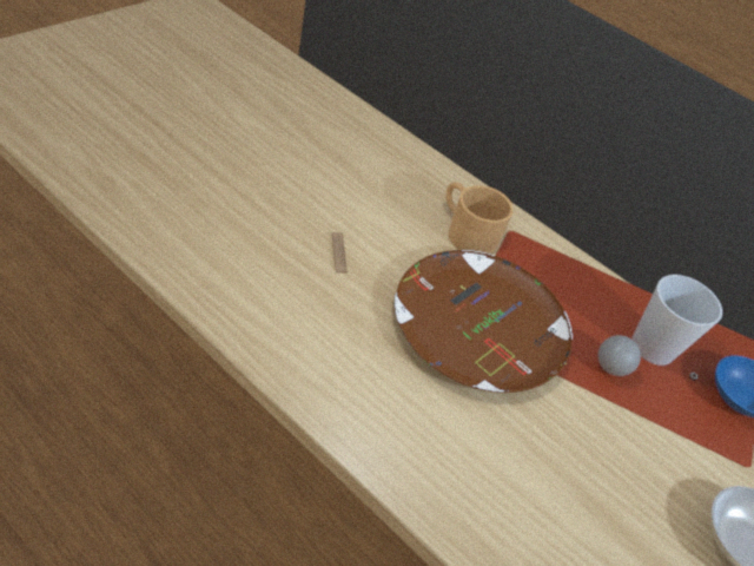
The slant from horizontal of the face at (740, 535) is 0 deg.
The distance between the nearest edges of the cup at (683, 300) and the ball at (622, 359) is 3 centimetres.
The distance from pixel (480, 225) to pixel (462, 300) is 11 centimetres.
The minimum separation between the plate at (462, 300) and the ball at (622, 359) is 4 centimetres.
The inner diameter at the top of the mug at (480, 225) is 7 centimetres.
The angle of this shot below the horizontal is 46 deg.
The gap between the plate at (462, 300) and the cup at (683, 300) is 10 centimetres.
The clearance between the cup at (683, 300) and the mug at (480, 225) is 22 centimetres.
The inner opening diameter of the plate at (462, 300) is 25 centimetres.
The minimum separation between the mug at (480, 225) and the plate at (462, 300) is 1 centimetre.
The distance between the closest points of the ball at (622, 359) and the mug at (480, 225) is 21 centimetres.
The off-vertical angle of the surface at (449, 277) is 90 deg.
